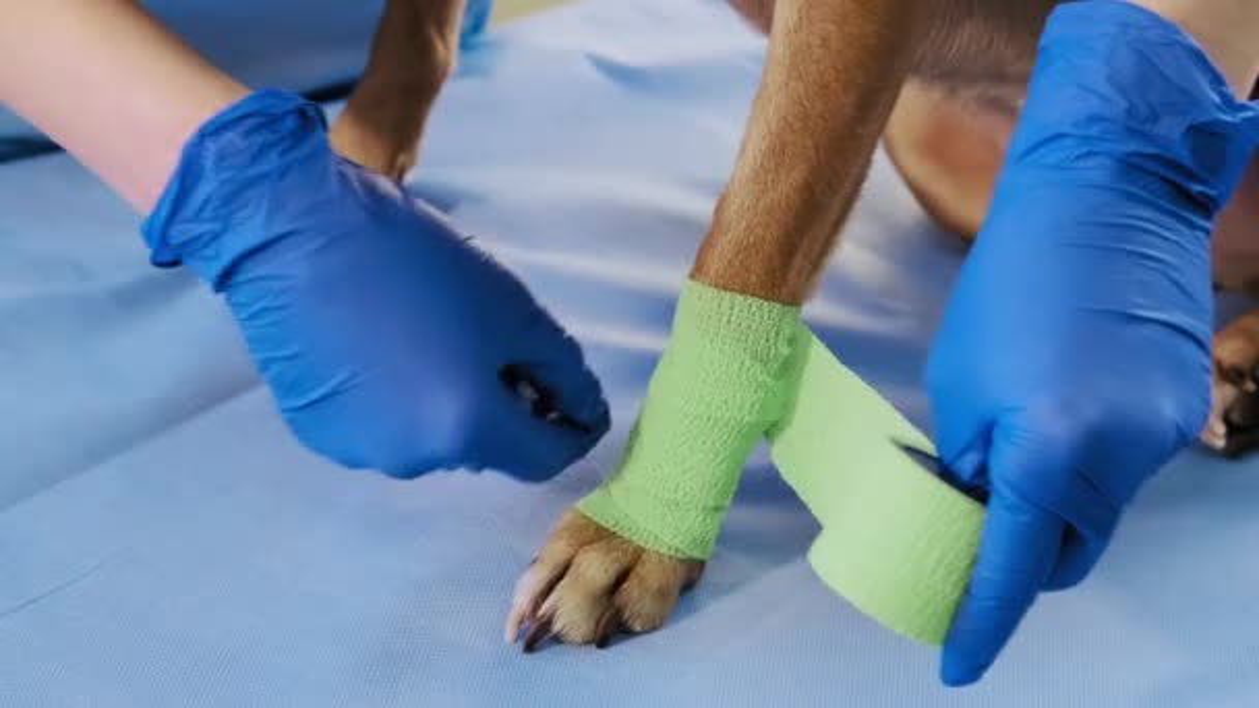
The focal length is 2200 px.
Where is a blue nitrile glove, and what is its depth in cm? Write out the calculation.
Position in the image: (371, 307)
Endpoints: (185, 150), (566, 464)
Size in pixels = sqrt((566 - 185)^2 + (464 - 150)^2) = 494 px
Real size ≈ 15.5 cm
Distance from the camera = focal length * real size / size in pixels = 2200 * 15.5 / 494 = 69.0 cm
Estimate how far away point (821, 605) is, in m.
0.73
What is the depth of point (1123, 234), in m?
0.62
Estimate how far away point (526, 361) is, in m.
0.72
